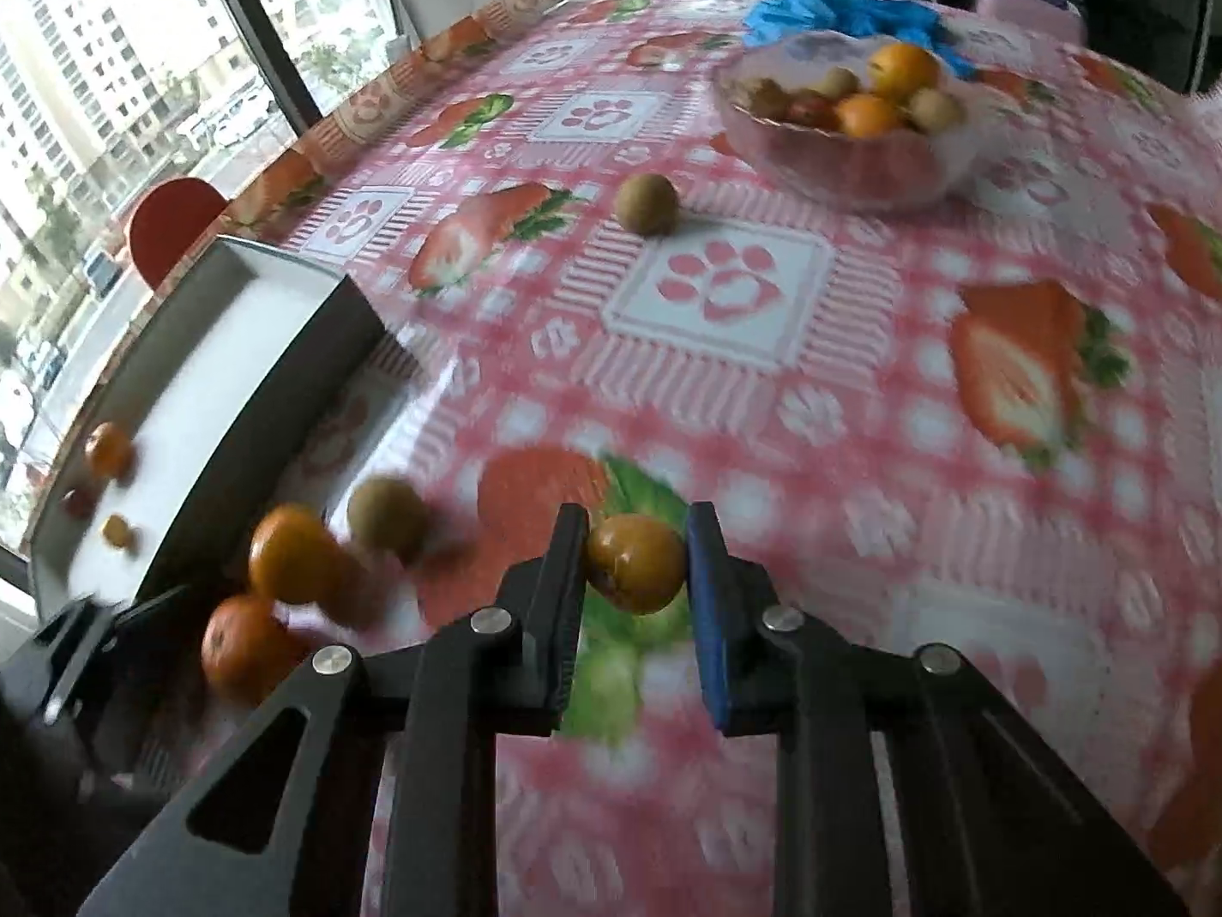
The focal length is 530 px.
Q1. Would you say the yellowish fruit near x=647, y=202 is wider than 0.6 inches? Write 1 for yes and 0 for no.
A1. 1

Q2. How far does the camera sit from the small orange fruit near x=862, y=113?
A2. around 7.5 inches

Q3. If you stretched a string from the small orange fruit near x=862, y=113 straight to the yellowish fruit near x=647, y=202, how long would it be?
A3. around 4.1 inches

